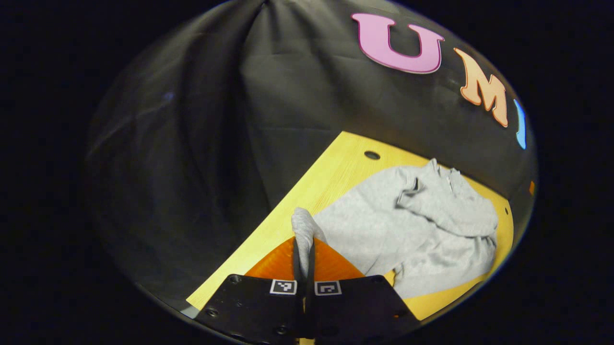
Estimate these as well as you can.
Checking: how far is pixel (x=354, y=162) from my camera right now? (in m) 0.412 m or so.
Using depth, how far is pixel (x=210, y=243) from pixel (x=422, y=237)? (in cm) Somewhere around 66.9 cm.
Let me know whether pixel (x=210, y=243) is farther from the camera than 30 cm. yes
